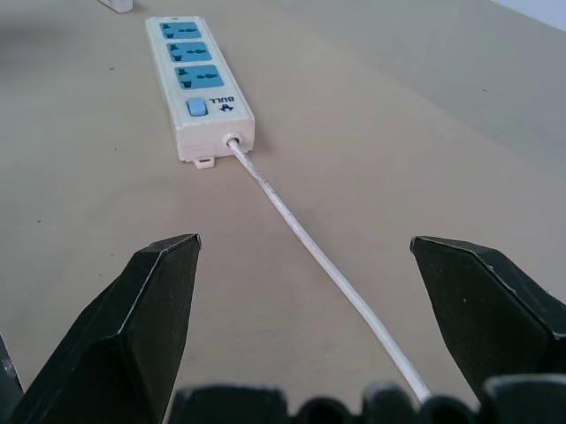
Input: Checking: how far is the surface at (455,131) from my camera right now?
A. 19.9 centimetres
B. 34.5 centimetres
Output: B
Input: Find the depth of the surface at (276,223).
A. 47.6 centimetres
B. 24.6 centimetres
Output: B
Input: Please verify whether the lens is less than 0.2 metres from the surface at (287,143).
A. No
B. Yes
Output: A
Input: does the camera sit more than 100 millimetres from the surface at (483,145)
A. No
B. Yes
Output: B
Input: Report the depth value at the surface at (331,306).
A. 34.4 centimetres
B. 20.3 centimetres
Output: B
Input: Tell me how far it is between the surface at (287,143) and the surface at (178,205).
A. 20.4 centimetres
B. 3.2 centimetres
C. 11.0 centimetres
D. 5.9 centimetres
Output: C
